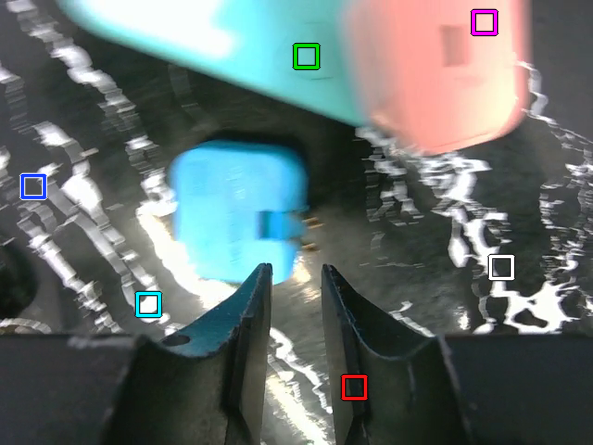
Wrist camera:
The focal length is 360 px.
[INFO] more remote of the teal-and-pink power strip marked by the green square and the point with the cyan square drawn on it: the point with the cyan square drawn on it
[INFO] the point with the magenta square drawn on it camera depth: 3 inches
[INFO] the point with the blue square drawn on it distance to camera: 7 inches
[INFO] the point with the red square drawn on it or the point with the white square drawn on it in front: the point with the red square drawn on it
